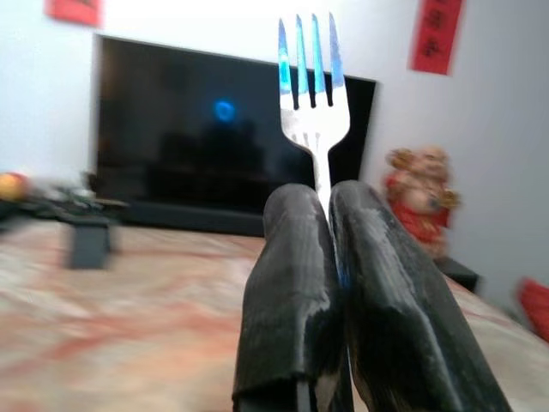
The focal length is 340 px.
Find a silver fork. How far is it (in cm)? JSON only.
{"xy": [317, 128], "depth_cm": 11.9}
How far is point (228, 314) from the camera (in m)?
0.481
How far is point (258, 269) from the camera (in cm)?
6.8
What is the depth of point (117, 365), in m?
0.346
